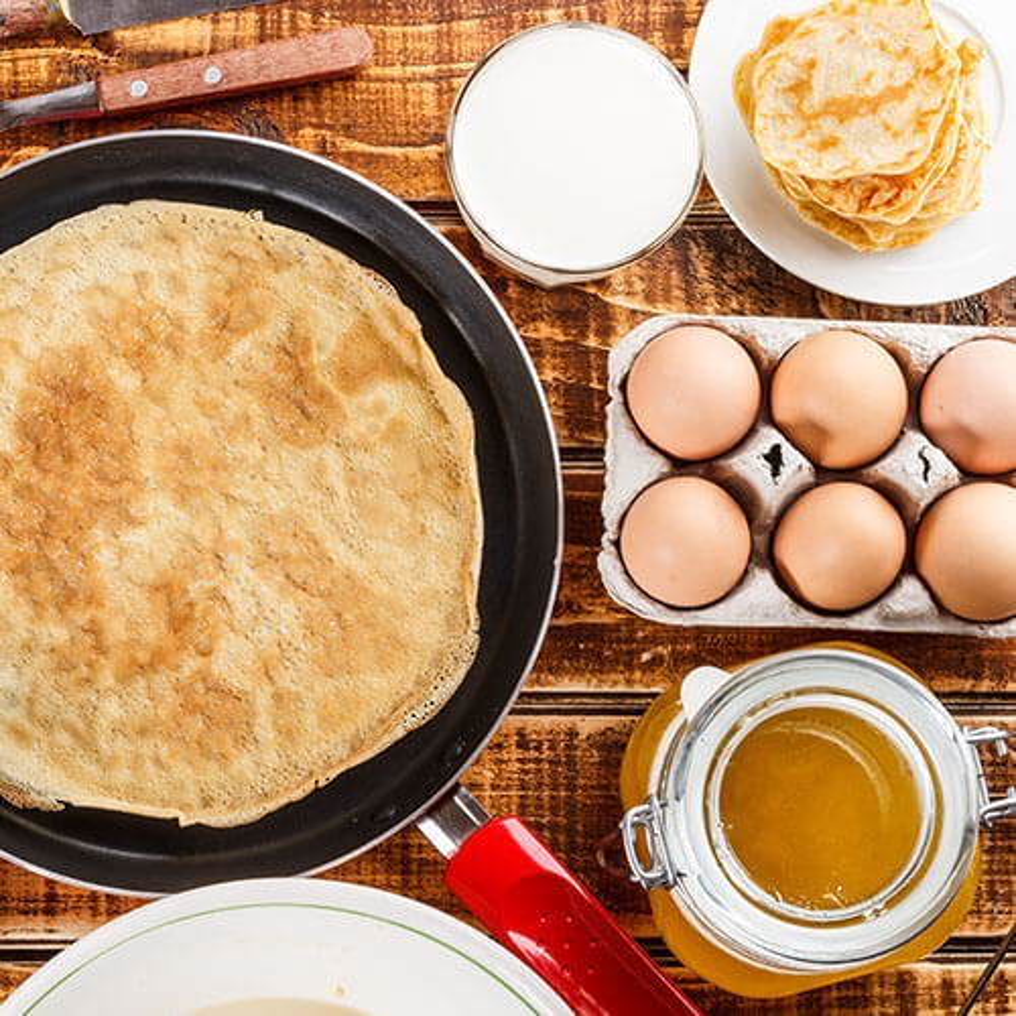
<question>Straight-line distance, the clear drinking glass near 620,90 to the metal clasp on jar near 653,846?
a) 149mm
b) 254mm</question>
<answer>b</answer>
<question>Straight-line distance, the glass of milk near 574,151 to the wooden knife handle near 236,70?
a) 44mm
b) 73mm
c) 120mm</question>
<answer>c</answer>
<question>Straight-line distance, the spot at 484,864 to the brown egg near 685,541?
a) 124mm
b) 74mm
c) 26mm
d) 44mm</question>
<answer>a</answer>
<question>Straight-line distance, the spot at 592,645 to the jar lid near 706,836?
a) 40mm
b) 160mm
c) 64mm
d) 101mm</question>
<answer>d</answer>
